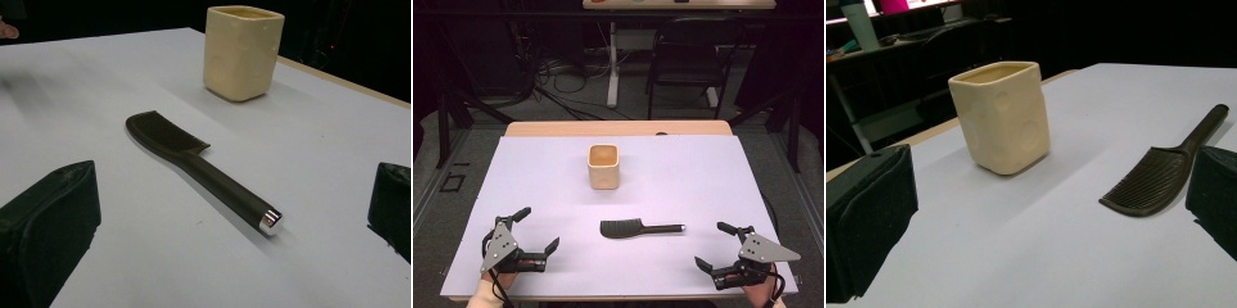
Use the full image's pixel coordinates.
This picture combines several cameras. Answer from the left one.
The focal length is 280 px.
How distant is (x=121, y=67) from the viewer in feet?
1.55

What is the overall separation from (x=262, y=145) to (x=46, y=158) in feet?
0.72

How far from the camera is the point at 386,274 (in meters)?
0.19

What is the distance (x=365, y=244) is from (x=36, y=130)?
333 mm

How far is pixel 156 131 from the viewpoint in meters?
0.30

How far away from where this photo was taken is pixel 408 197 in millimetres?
70

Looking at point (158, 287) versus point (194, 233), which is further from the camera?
point (194, 233)

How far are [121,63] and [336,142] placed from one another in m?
0.37

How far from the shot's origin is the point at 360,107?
0.40 meters

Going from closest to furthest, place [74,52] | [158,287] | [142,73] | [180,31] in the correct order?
[158,287] < [142,73] < [74,52] < [180,31]

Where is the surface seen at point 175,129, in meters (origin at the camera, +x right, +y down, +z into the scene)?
(-0.034, -0.028, 0.315)

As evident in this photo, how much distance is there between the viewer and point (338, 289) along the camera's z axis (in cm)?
17.8

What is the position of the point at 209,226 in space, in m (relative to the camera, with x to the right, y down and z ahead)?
(0.004, 0.056, 0.214)

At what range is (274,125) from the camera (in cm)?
34.6

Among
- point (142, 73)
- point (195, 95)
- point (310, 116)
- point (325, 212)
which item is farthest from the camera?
point (142, 73)

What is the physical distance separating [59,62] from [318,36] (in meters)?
1.84

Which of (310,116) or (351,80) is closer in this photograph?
(310,116)

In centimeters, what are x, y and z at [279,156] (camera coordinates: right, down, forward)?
(7.8, 0.2, 29.3)

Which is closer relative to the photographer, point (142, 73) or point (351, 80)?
point (142, 73)

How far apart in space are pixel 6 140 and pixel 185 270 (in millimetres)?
234

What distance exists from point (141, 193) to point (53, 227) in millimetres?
178

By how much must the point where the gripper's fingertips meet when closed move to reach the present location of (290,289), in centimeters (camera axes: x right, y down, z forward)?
(4.4, 8.0, 6.5)

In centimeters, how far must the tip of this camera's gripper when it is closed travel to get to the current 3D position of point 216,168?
13.4

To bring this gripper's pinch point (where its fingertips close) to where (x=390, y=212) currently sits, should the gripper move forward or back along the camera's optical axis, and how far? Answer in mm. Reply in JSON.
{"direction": "back", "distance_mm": 36}

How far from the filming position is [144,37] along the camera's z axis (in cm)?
61.9

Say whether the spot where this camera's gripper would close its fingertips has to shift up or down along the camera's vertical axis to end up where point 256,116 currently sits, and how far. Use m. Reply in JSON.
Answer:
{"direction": "up", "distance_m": 0.056}

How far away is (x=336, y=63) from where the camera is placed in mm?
1946
